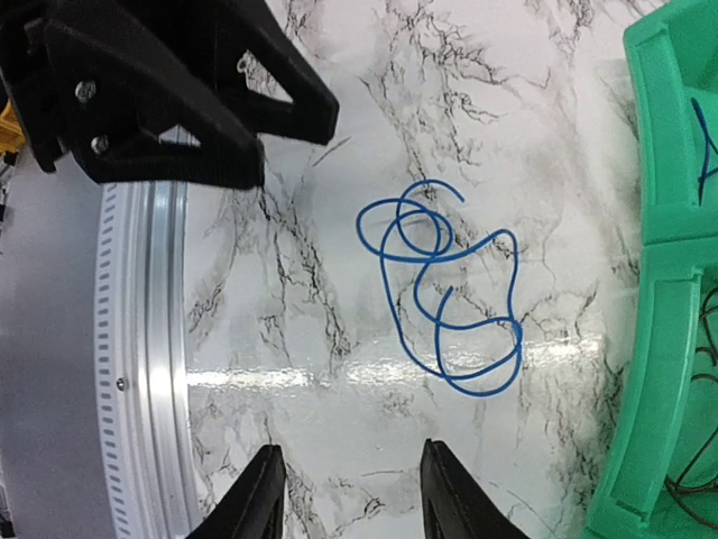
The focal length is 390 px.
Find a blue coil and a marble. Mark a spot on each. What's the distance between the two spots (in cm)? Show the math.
Blue coil: at (440, 255), depth ≈ 19.3 cm
Marble: at (502, 100), depth ≈ 19.4 cm
Gap across the image ≈ 9.7 cm
Depth gap = 19.4 − 19.3 = 0.1 cm
Total distance = √(gap across the image² + depth gap²) = √(9.7² + 0.1²) = 9.7 cm
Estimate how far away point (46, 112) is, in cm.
10.3
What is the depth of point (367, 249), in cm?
20.9
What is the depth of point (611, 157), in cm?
16.5
